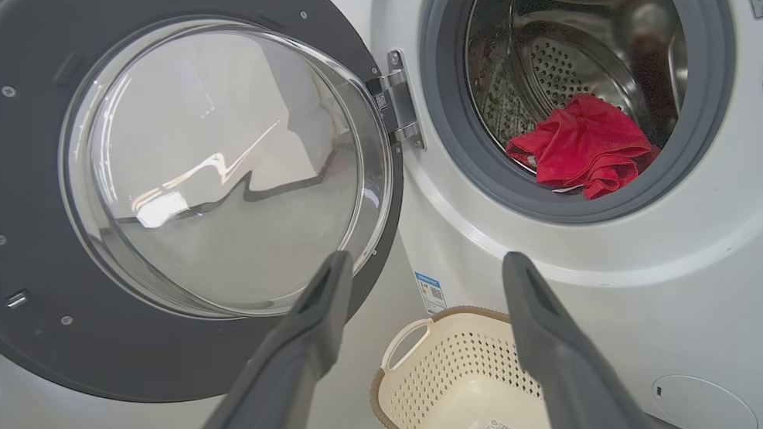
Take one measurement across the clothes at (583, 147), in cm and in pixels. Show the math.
True span ≈ 12.9 cm
Edge pixels: (544, 185), (622, 112)
Apparent span = √((622 - 544)² + (185 - 112)²) = 107 px
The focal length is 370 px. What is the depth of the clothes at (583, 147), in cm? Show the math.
Distance = focal length · true span / apparent span = 370 · 12.9 / 107 = 44.6 cm
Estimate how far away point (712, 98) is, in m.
0.272
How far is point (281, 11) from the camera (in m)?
0.360
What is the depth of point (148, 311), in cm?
30.0
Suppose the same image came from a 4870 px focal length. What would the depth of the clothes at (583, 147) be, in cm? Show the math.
Distance = focal length · true span / apparent span = 4870 · 12.9 / 107 = 587.1 cm
